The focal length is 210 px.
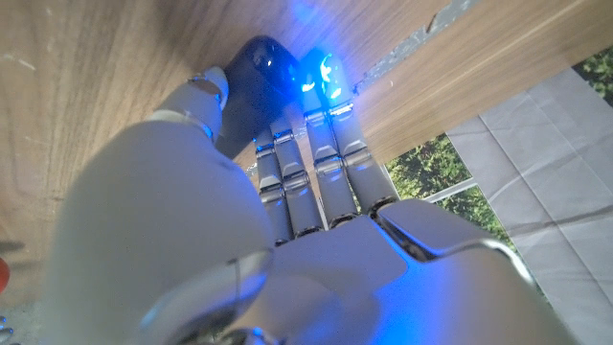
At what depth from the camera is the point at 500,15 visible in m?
0.13

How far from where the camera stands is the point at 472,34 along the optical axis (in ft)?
0.46

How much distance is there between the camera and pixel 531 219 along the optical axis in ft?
0.99

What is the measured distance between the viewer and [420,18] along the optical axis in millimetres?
121

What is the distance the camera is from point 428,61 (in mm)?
151

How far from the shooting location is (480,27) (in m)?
0.14

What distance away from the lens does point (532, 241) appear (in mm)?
300

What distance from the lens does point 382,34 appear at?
0.12 meters
